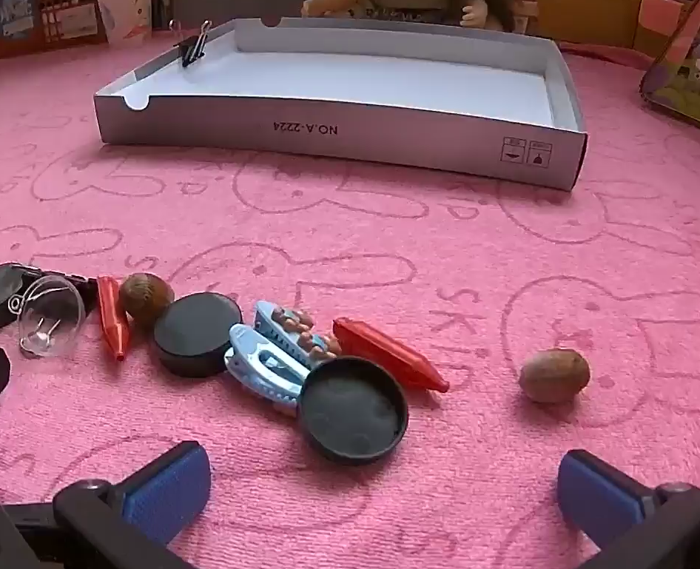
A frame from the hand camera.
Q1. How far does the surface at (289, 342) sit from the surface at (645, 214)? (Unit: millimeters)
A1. 210

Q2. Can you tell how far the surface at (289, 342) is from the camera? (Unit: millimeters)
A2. 182

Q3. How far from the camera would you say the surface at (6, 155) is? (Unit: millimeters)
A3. 352

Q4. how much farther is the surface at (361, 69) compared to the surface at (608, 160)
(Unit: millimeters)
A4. 125

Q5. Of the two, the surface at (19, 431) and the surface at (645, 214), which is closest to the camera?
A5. surface at (19, 431)

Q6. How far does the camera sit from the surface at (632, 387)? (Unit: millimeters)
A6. 178

